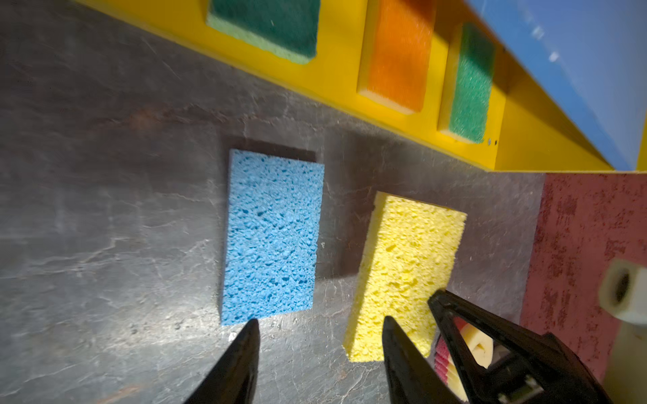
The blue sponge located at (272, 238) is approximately eight centimetres in width.
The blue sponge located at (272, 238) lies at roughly eighteen centimetres from the camera.
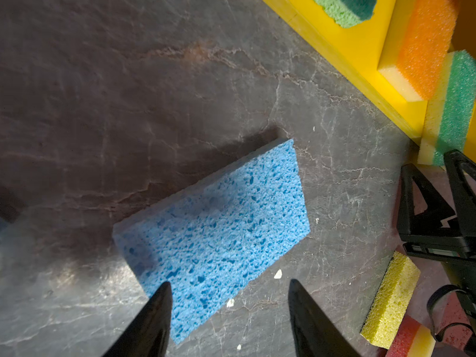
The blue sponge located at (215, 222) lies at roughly twelve centimetres from the camera.
